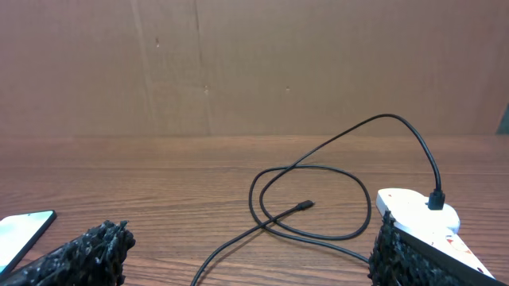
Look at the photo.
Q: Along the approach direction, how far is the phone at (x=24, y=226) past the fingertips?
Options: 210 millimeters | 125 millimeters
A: 210 millimeters
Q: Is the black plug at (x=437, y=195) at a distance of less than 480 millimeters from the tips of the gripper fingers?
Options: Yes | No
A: Yes
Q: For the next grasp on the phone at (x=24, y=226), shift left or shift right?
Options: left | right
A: left
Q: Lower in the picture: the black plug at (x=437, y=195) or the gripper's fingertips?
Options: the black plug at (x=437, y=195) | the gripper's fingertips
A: the gripper's fingertips
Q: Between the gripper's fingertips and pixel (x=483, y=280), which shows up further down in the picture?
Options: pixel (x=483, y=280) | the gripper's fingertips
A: pixel (x=483, y=280)
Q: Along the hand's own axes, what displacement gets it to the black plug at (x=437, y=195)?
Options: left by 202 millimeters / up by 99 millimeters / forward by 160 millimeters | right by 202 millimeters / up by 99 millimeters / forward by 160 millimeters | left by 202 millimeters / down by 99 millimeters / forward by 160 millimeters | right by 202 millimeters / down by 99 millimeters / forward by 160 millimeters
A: right by 202 millimeters / down by 99 millimeters / forward by 160 millimeters
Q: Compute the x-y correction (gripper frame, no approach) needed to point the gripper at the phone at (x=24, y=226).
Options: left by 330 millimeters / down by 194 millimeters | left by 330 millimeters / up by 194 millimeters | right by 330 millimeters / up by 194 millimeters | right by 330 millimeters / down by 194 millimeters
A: left by 330 millimeters / down by 194 millimeters
